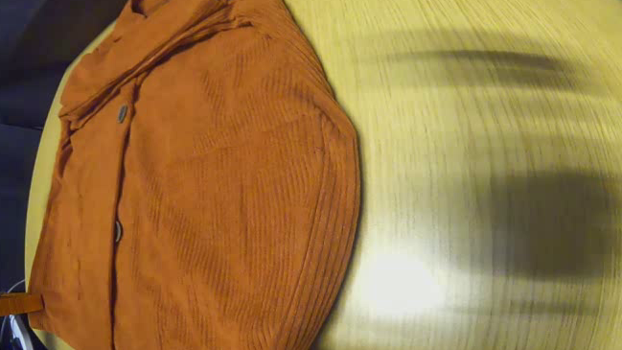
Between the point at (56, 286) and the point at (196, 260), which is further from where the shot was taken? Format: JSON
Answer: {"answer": "point at (56, 286)"}
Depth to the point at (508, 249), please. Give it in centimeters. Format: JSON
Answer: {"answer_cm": 10.2}
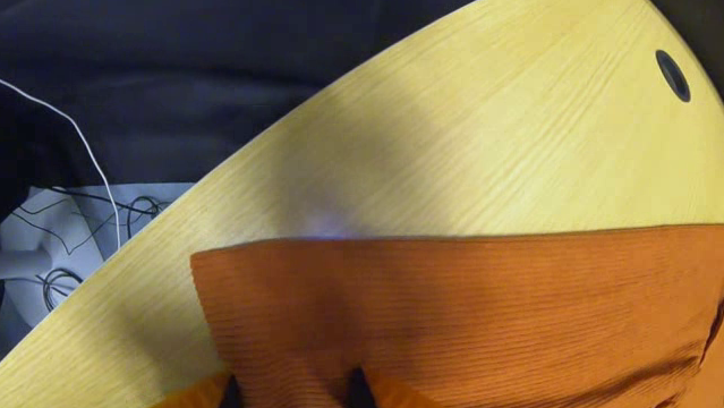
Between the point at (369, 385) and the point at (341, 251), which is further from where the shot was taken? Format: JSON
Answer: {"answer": "point at (341, 251)"}
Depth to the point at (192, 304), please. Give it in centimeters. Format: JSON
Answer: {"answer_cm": 12.4}
